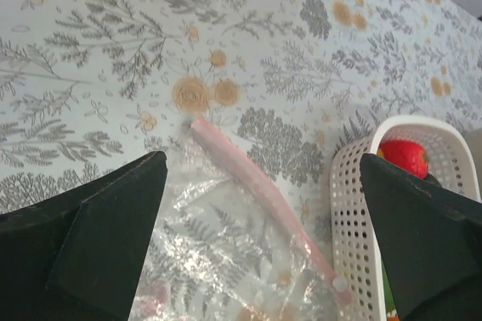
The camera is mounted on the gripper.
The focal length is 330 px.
Q1. What distance along the pointing axis separates the jaws from the basket at (358, 259)?
A1. 3.3 cm

Q2. left shift needed to align gripper with the basket at (358, 259)? Return a boolean.
A2. false

